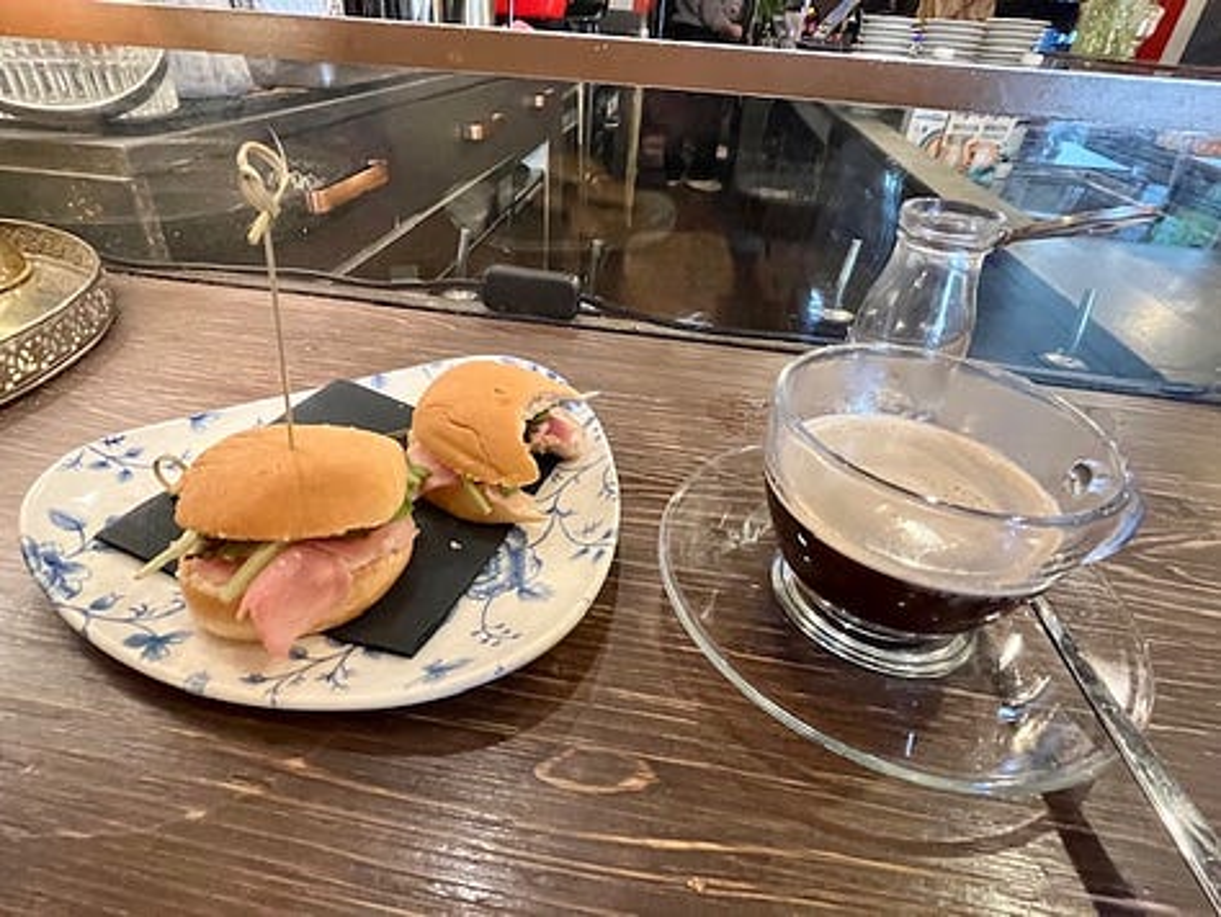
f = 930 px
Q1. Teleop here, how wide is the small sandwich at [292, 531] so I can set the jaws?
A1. 8.1 cm

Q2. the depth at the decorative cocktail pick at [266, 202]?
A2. 25.1 cm

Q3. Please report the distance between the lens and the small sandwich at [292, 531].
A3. 26.1 cm

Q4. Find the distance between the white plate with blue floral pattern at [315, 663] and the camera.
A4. 25.3 cm

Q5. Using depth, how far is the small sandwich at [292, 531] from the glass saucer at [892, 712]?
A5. 17.3 cm

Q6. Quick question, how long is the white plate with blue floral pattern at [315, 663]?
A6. 16.7 cm

